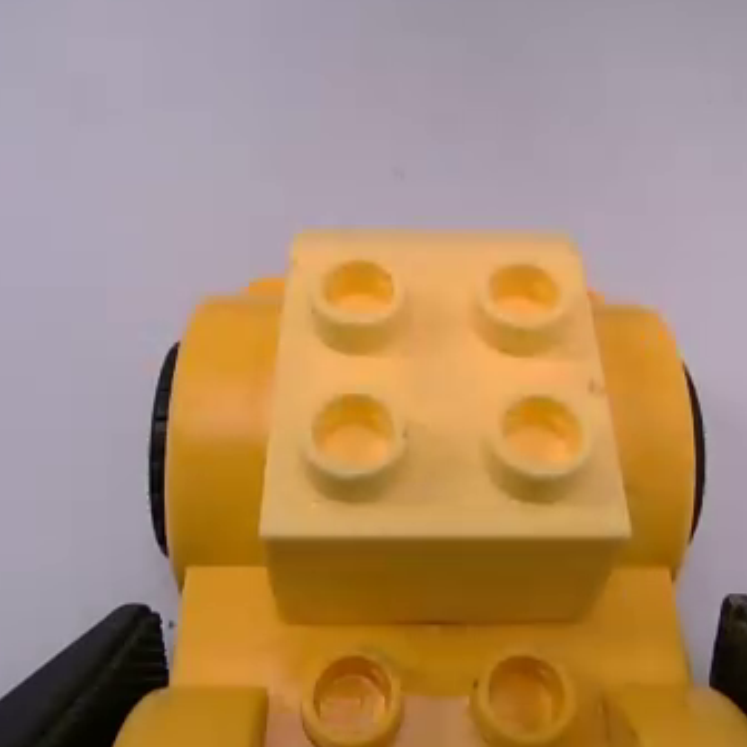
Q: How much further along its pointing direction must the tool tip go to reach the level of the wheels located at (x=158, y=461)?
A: Close to 0.006 m.
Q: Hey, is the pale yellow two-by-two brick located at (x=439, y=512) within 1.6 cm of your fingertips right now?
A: no
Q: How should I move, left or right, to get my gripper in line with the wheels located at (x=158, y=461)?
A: Left, judging by the image.
